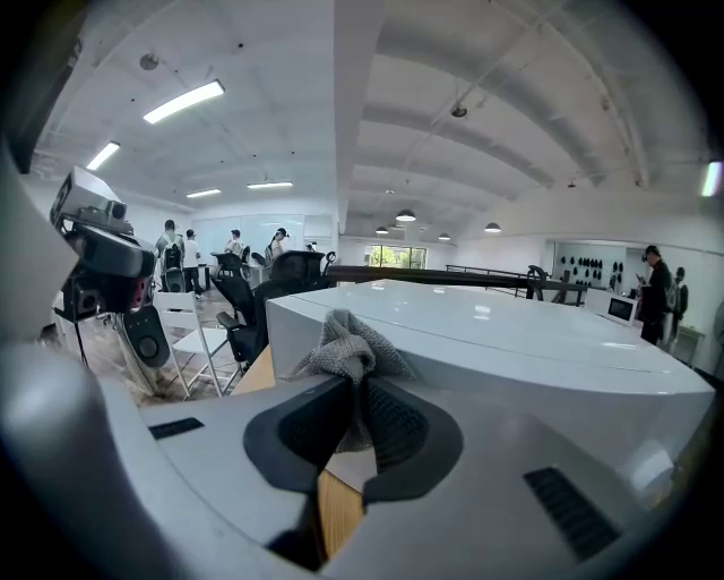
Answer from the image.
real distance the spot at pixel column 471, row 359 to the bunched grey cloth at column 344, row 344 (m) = 0.08
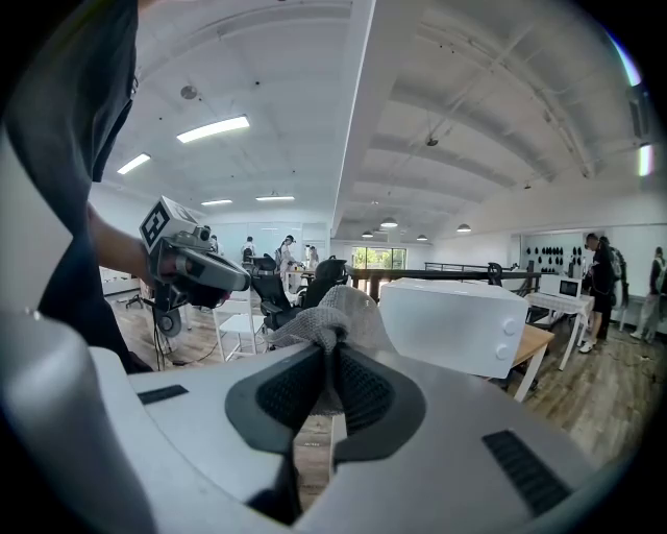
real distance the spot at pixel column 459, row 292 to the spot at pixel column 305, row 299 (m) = 0.96
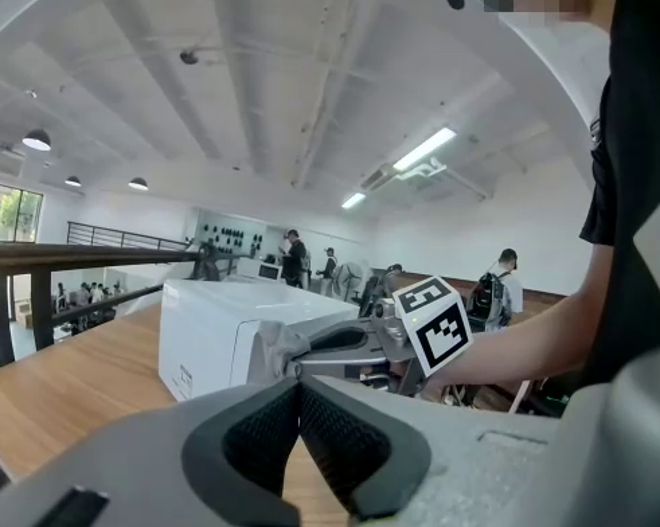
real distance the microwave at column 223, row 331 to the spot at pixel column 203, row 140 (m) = 5.64
